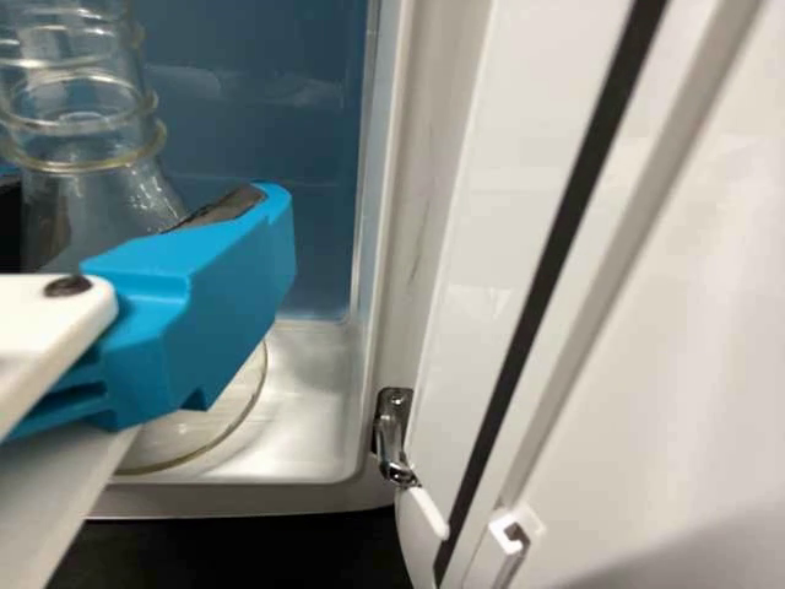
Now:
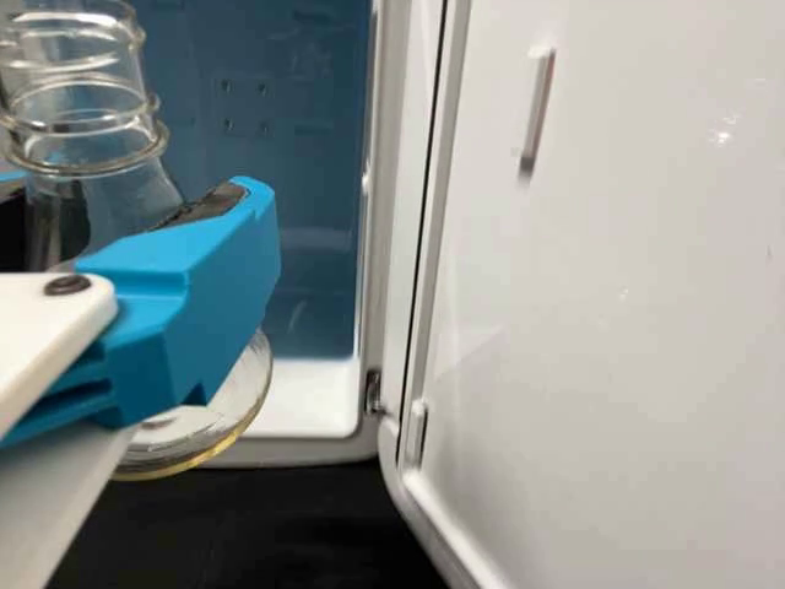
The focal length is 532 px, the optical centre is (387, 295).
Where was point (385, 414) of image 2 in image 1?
[415, 482]
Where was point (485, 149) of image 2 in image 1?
out of view
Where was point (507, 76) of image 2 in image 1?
out of view
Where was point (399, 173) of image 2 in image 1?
out of view
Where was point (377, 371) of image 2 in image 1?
[400, 394]
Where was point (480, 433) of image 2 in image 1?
out of view
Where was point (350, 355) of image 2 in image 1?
[343, 306]
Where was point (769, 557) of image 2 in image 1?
out of view
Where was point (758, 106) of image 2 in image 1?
out of view
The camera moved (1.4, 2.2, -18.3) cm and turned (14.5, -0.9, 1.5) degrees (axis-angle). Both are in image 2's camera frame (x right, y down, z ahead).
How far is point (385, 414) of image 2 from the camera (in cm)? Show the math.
Same point in image 1: (415, 482)
Lens distortion: small
Corrected for the turn = (415, 482) rotated by (-14.5, 0.9, -1.5) degrees = (435, 651)
Shift in y = 651 - 414 = 237 px
Pixels from centre = 651 - 295 = 356 px
Depth = (focal length * move down - pixels from centre * move ahead) / shift = (532 * 2.2 - 356 * (-18.3)) / 237 = (1170.4 - (-6514.8)) / 237 = 7685.2 / 237 = 32.4 cm
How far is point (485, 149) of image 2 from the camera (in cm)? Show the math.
Same point in image 1: out of view, so can't triangulate
Estimated depth ~ 21.6 cm
